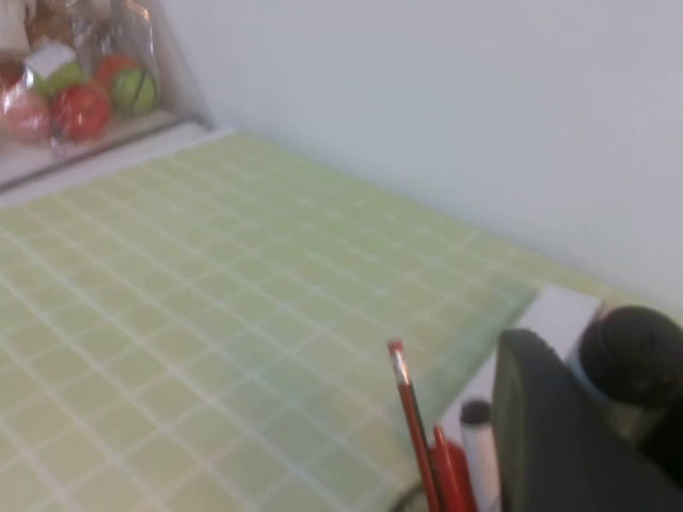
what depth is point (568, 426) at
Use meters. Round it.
I'd estimate 0.08 meters.
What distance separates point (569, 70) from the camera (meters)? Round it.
Around 0.53 meters.
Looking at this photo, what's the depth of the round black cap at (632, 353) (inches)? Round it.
Close to 4 inches.
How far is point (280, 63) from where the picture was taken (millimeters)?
I'd say 784 millimeters.
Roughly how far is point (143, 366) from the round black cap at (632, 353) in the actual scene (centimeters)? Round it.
Close to 45 centimeters.
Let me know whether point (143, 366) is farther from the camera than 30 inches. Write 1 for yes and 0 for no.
0
